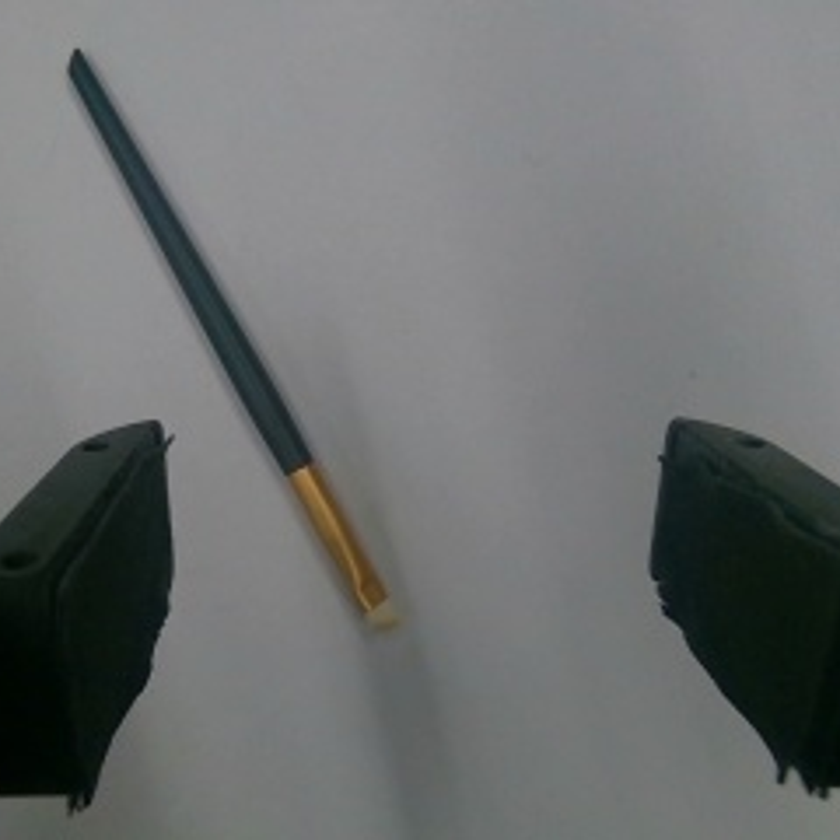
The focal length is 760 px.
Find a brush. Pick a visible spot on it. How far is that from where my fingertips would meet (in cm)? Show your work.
Where the fingertips would meet: at (408, 464), depth ~ 11.2 cm
Brush: at (222, 323), depth ~ 17.2 cm
Ahead = object depth - fingertip depth = 17.2 - 11.2 = 6.0 cm
Right of the fingertips ~ -3.7 cm
Down from the fingertips ~ -2.8 cm
Total distance = sqrt(ahead**2 + right**2 + down**2) = sqrt(6.0**2 + (-3.7)**2 + (-2.8)**2) = 7.6 cm
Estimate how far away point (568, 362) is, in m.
0.180
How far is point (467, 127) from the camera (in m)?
0.181
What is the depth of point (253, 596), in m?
0.174
